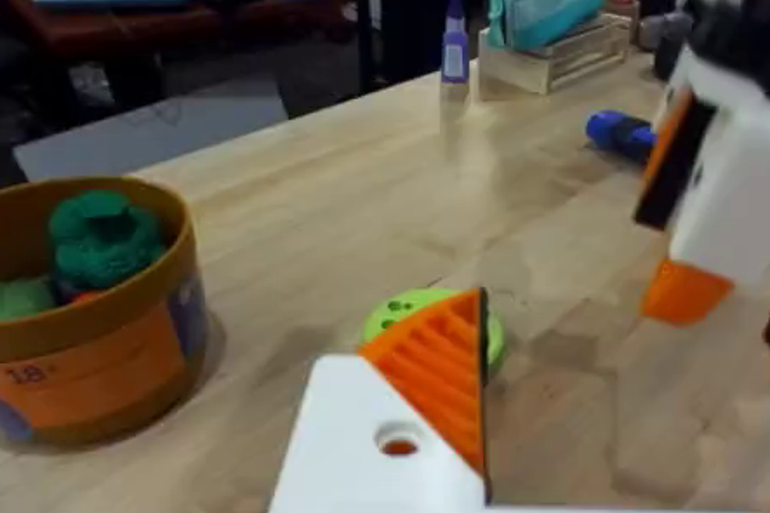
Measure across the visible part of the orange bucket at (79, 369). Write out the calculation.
True size ~ 15.6 cm
Opposite edges: (55, 181), (75, 443)
Size in the image = sqrt((75 - 55)**2 + (443 - 181)**2) = 263 px
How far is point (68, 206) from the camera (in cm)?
35.3
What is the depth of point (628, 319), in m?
0.449
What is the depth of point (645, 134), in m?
0.612
